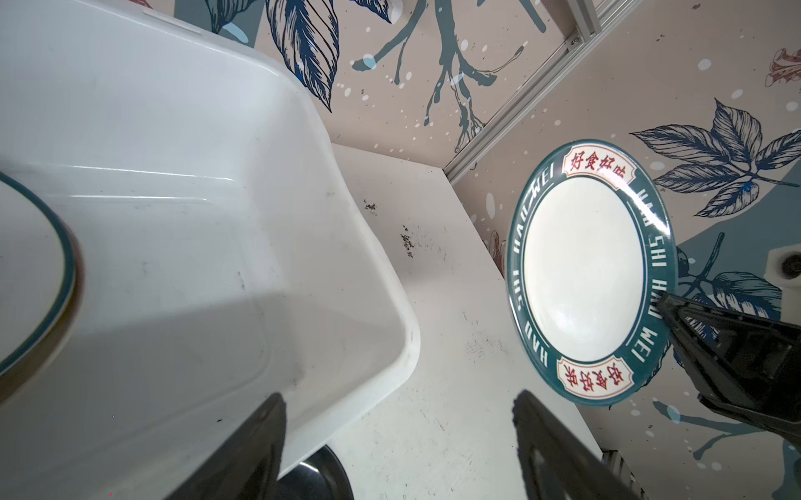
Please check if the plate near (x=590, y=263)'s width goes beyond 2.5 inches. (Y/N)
Y

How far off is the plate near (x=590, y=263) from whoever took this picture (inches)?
9.2 inches

